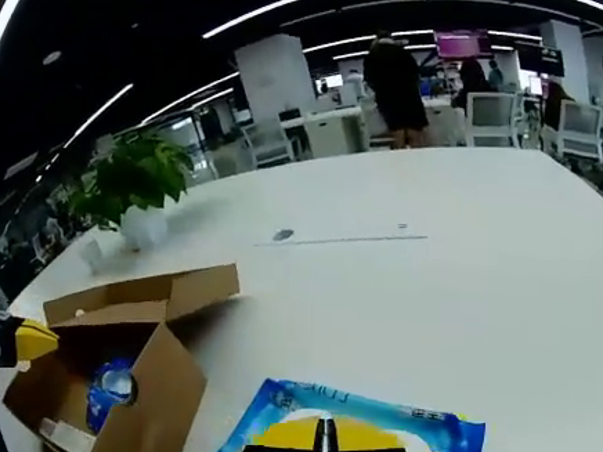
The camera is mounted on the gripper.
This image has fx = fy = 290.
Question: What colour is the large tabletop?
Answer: The tabletop is white.

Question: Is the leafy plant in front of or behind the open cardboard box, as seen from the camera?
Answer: Behind

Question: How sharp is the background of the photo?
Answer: Somewhat blurry

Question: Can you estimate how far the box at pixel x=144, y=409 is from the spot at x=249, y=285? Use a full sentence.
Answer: The actual distance between the spot at x=249, y=285 and the box at pixel x=144, y=409 is close to 10.3 inches.

